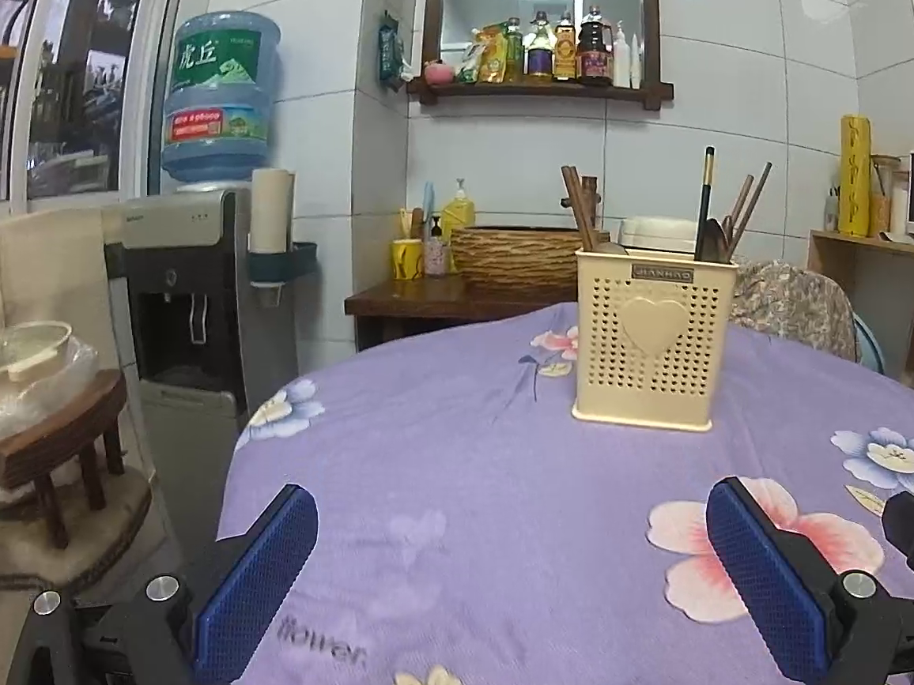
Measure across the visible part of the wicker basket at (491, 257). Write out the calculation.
Real size ≈ 13.0 cm
Edges: (514, 288), (515, 227)
Size in pixels = √((515 - 514)² + (288 - 227)²) = 61 px
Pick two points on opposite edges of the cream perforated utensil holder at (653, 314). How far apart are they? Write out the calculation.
Real size ≈ 12.9 cm
Edges: (579, 330), (723, 347)
Size in pixels = √((723 - 579)² + (347 - 330)²) = 145 px
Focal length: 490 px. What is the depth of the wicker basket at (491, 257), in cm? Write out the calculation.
Depth = focal length × real size / size in pixels = 490 × 13.0 / 61 = 104.4 cm
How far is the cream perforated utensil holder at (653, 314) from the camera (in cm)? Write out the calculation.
Depth = focal length × real size / size in pixels = 490 × 12.9 / 145 = 43.6 cm
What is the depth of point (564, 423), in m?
0.440
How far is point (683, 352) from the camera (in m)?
0.407
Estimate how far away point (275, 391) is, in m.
1.032
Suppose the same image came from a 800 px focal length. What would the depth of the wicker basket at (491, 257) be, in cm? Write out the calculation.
Depth = focal length × real size / size in pixels = 800 × 13.0 / 61 = 170.5 cm
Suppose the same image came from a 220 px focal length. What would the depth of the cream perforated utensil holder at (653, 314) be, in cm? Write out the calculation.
Depth = focal length × real size / size in pixels = 220 × 12.9 / 145 = 19.6 cm
